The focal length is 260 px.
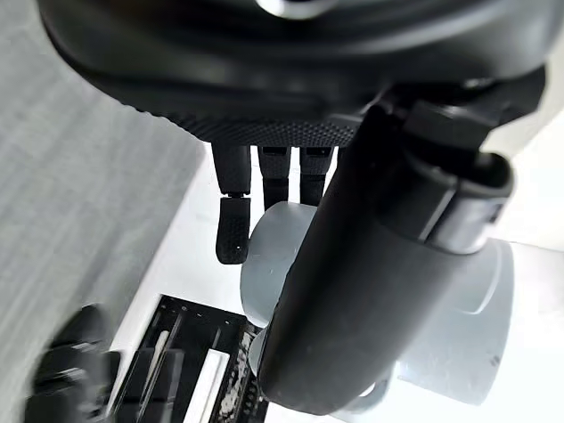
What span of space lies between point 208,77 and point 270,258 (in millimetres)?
96

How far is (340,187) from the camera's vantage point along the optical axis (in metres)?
0.053

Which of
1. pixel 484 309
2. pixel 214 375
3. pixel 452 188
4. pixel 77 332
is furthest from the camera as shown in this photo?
pixel 214 375

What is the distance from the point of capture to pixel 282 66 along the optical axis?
0.044 m

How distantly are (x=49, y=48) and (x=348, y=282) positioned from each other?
1023 mm

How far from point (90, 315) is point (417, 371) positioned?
16.0cm

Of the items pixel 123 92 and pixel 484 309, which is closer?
pixel 123 92

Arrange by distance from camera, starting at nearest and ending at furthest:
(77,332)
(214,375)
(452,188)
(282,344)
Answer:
1. (452,188)
2. (282,344)
3. (77,332)
4. (214,375)

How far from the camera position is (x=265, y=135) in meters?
0.087

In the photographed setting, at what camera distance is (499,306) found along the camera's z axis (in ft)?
0.299

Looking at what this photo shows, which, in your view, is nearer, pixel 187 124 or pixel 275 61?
pixel 275 61

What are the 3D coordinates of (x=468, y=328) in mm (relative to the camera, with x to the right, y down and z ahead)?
(68, 43, 92)

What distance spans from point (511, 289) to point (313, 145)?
9.1 cm

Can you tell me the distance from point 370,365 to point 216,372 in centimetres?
88.7

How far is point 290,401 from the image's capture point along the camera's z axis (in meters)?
0.072

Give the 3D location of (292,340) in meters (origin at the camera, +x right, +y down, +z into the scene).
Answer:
(0.003, 0.032, 0.063)

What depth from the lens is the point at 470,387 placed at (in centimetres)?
9.2

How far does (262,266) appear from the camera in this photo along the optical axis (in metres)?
0.131

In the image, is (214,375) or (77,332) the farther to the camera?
(214,375)

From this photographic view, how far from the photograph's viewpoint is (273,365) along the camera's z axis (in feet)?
0.231

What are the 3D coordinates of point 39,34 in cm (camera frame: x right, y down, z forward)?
(-61.2, -44.8, 70.0)

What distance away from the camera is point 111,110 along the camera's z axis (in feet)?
3.139

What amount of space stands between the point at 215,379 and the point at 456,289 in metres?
0.878
